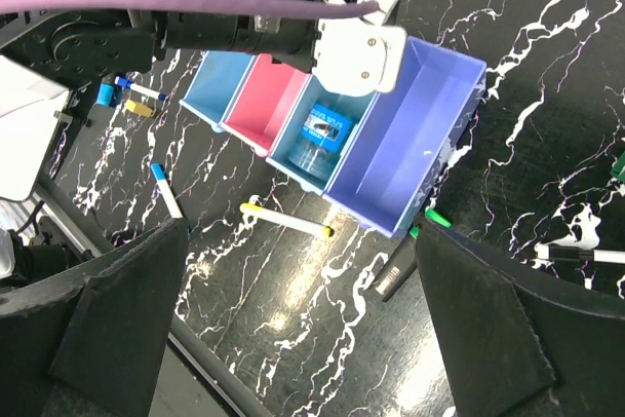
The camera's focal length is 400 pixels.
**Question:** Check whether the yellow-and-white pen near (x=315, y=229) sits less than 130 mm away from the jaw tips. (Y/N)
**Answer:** N

